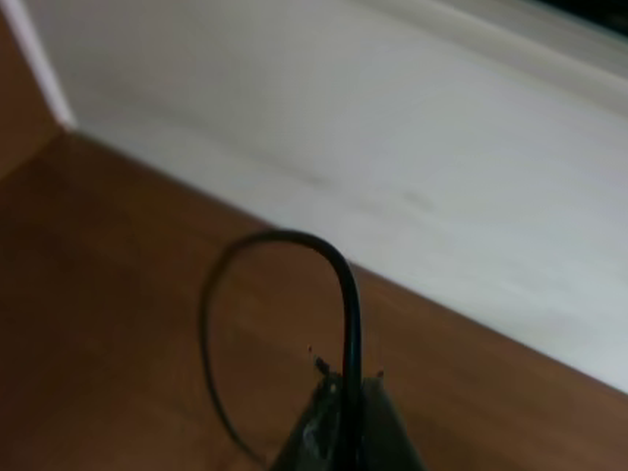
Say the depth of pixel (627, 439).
about 56.3cm

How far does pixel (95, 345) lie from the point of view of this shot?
about 57.2cm

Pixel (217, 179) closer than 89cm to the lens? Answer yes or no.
yes

